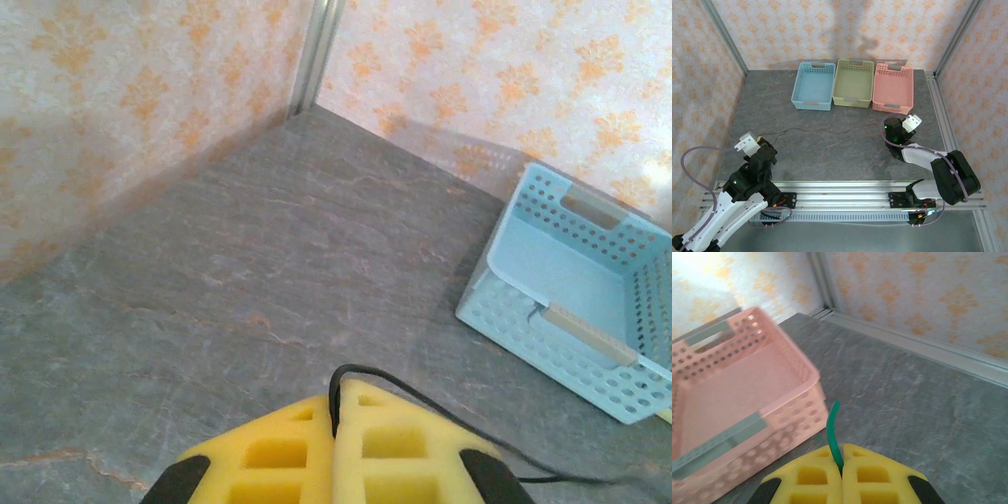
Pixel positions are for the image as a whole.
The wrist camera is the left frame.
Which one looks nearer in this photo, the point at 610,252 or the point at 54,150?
the point at 54,150

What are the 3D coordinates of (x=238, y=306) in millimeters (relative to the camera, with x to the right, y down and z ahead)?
(-82, 48, 367)

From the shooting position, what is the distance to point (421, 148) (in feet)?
2.189

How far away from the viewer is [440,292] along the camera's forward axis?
45.6cm

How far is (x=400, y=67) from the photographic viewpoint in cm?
61.5

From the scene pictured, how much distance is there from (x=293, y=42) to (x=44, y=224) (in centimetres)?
40.9

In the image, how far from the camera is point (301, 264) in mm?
428

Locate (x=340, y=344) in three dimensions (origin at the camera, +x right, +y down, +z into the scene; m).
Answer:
(0.009, 0.082, 0.372)

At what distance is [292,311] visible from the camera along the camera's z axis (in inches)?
15.00

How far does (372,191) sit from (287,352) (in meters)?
0.284

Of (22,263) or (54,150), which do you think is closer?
(54,150)

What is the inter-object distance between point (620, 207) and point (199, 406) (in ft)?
1.891

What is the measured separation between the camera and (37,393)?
0.894ft

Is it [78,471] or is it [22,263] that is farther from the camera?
[22,263]

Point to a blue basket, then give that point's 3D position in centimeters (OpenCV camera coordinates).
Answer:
[525,325], at (18.3, 6.9, 38.7)

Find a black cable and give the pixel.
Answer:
(363, 370)

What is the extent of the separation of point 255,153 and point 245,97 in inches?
3.19

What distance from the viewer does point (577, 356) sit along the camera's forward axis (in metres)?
0.375

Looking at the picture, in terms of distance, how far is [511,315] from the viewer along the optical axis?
389 millimetres
